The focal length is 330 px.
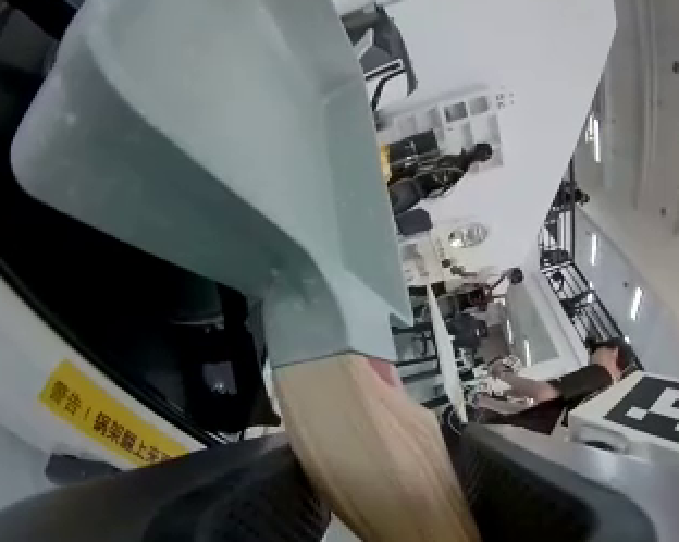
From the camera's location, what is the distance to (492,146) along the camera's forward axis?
3482 millimetres

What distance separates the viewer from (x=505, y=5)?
2568mm

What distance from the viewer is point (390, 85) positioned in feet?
7.502

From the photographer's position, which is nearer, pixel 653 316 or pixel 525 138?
pixel 525 138

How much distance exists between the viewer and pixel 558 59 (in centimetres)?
282.1

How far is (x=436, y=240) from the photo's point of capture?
13.476ft

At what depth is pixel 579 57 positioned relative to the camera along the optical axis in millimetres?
2768

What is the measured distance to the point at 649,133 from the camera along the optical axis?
4621 millimetres

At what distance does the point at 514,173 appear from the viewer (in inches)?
146.09

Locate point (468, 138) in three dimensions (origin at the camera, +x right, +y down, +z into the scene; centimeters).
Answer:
(145.1, -154.7, 341.2)

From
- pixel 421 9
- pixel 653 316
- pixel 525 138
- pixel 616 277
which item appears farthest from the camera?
pixel 616 277

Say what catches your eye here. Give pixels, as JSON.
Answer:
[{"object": "wooden handle", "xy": [390, 506]}, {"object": "pan", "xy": [214, 90]}]

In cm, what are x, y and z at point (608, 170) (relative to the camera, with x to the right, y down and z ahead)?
(659.1, -256.5, 631.2)

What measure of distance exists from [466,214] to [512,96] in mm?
1593

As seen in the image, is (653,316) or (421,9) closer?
(421,9)

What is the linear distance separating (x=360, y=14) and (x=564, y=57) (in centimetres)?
256.8

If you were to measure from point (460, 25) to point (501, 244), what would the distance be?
3.021 m

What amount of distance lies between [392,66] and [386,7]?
1.245 m
